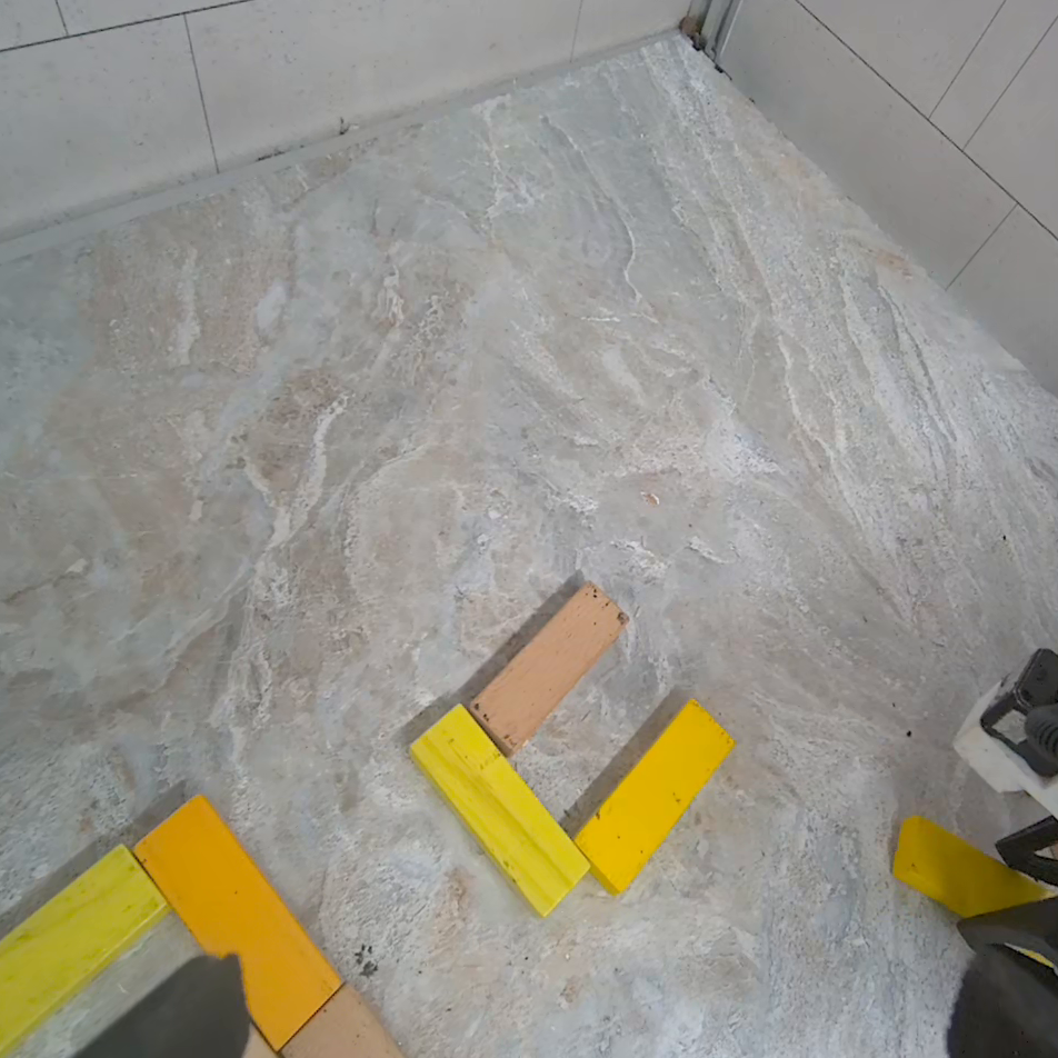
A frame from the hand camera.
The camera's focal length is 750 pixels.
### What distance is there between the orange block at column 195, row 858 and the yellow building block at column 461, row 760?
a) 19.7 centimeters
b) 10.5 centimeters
b) 10.5 centimeters

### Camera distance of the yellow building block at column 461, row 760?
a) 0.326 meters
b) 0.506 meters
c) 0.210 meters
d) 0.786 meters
a) 0.326 meters

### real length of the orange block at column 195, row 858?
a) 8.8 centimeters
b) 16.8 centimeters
a) 8.8 centimeters

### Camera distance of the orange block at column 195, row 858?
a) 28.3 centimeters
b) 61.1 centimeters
a) 28.3 centimeters

